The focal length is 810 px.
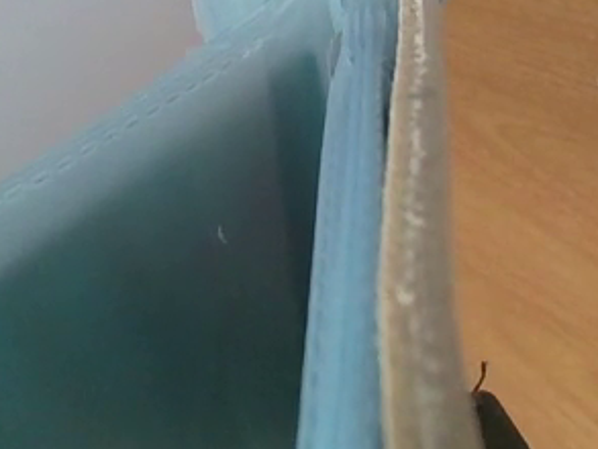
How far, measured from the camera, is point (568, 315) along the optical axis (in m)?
0.458

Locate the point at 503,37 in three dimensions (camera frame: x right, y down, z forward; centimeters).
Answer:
(15.6, -14.3, 59.2)

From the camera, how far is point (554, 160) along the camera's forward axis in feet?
1.671

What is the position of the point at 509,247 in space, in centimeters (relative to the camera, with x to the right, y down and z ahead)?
(13.6, 1.5, 51.0)

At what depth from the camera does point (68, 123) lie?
25.50 inches

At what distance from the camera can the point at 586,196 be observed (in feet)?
1.573

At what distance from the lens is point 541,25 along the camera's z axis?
56.5 centimetres

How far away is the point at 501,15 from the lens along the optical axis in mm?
605

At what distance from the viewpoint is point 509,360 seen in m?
0.478

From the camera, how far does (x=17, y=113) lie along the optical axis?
0.627m

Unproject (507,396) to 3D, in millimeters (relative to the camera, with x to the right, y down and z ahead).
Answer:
(122, 101, 469)

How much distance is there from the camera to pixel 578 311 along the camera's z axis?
0.454 meters
